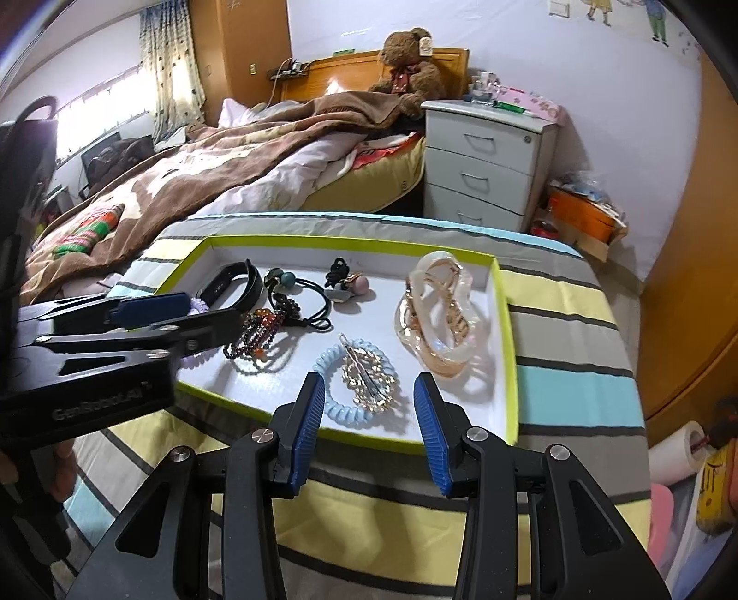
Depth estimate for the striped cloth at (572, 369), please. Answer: 167 millimetres
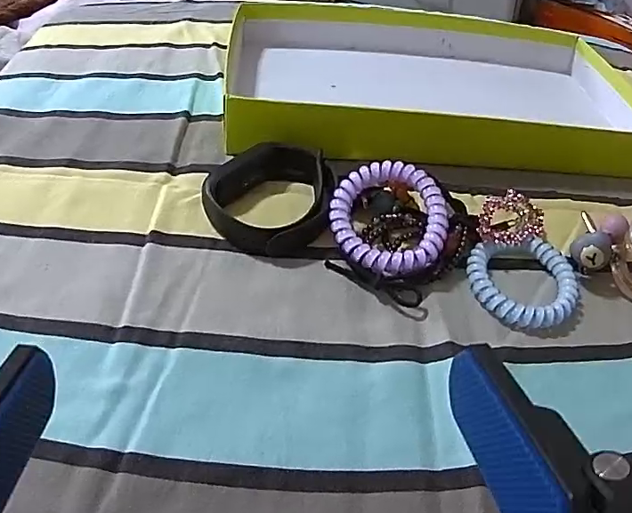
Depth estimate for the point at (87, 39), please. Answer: 381 millimetres
